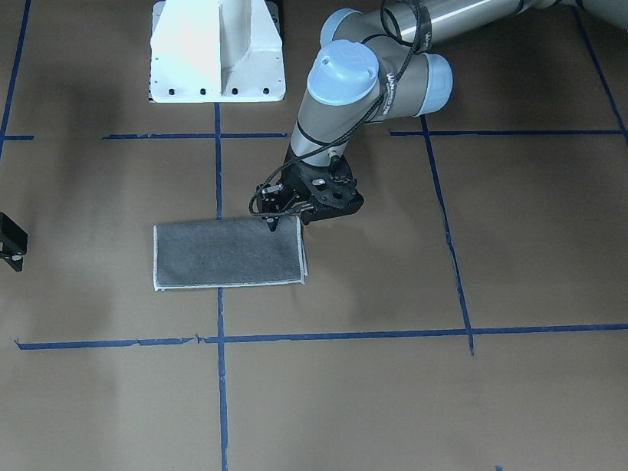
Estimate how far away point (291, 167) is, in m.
0.743
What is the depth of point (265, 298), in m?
0.864
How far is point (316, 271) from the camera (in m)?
0.889
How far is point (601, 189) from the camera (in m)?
0.988
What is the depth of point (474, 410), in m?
0.808
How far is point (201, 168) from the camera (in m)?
0.962
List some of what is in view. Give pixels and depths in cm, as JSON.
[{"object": "pink towel grey back", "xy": [248, 251], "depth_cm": 89.0}]
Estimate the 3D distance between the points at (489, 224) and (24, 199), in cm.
82.1
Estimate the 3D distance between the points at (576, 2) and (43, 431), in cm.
102.0
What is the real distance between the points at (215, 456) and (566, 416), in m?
0.537
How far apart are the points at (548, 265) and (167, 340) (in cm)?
66.1
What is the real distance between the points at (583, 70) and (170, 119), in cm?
86.6
